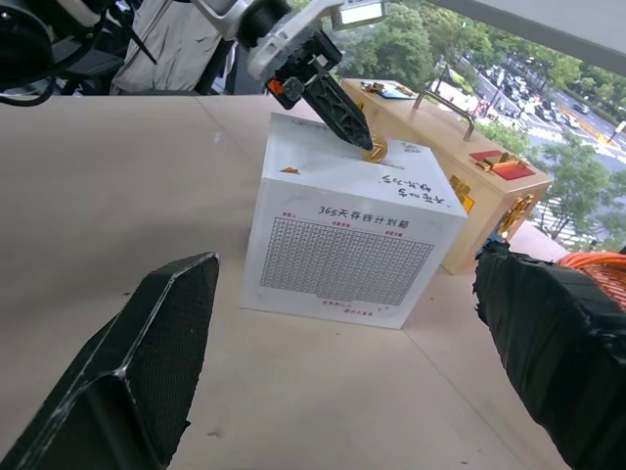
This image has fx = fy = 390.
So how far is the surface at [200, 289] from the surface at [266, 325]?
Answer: It comes to 272 mm.
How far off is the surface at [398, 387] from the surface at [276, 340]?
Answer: Just about 116 mm.
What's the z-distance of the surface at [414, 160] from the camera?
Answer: That's 359 mm.
